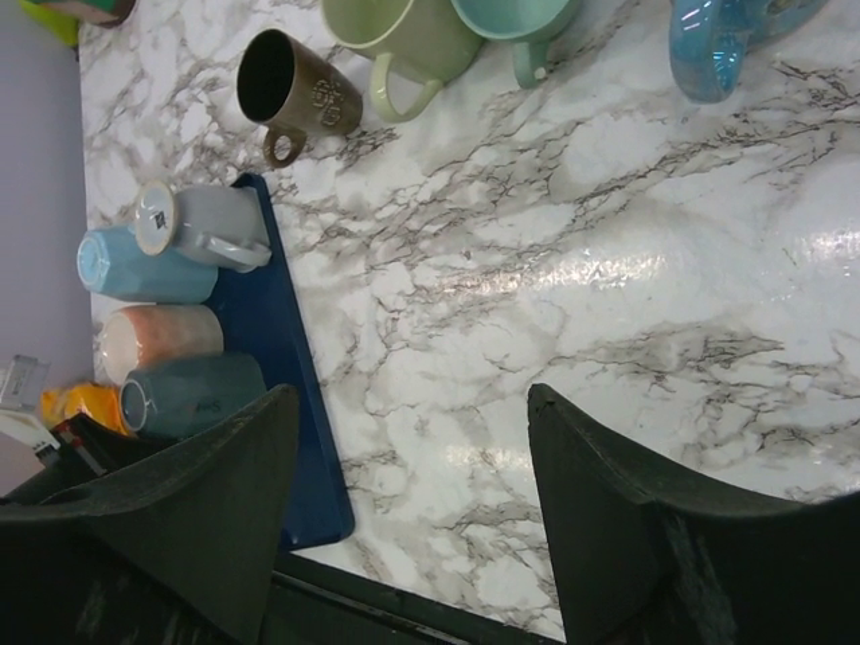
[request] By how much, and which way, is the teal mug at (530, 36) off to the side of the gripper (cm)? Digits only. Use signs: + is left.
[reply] -6.4
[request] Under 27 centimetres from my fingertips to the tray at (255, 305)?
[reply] No
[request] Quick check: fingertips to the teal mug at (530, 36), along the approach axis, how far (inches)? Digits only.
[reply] 9.5
